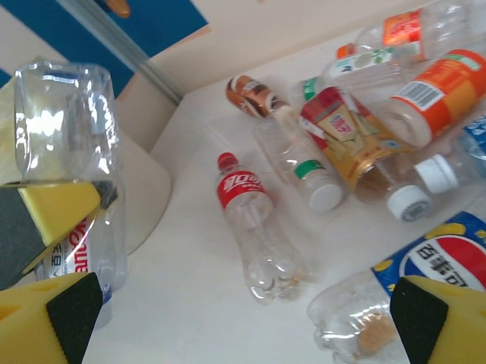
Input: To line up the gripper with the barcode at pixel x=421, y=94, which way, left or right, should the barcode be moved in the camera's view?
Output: left
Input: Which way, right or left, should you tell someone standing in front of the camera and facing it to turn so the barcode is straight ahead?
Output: left
